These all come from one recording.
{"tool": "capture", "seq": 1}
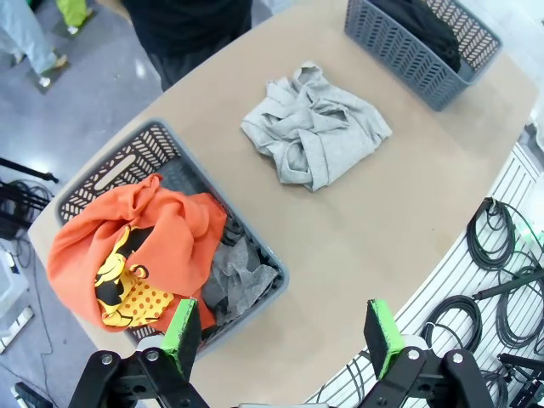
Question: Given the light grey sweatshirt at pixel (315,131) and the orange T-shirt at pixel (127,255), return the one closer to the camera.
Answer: orange T-shirt

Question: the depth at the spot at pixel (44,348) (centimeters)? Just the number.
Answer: 125.7

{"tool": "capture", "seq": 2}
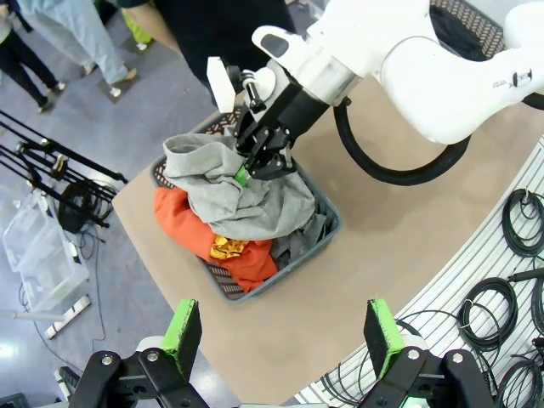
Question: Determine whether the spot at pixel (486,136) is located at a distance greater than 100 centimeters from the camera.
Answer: no

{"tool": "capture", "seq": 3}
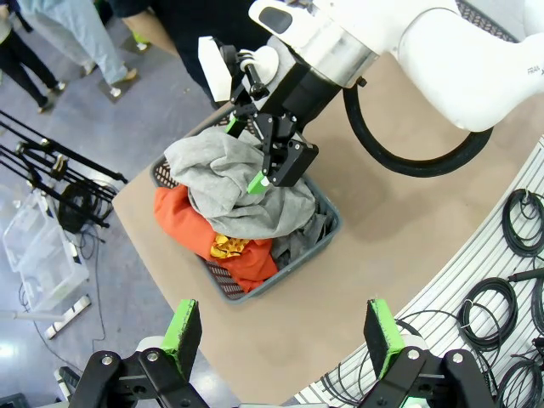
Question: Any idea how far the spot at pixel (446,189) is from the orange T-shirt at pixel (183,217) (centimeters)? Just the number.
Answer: 50.8

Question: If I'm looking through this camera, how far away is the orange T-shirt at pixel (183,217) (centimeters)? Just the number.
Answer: 44.1

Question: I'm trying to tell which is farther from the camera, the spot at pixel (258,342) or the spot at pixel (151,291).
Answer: spot at pixel (151,291)

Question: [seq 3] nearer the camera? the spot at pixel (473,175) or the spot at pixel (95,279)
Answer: spot at pixel (473,175)

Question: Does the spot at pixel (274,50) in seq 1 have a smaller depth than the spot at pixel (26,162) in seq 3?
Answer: yes

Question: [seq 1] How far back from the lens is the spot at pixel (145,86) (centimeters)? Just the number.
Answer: 151.8

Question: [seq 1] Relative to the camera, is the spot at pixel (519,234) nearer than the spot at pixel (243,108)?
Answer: no

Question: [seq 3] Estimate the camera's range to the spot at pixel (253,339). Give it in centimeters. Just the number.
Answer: 54.8

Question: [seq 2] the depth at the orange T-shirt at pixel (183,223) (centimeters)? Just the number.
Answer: 44.9

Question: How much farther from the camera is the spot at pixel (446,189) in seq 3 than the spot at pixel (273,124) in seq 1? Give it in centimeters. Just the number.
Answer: 7.5

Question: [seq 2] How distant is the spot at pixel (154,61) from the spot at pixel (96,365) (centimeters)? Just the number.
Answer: 235.2

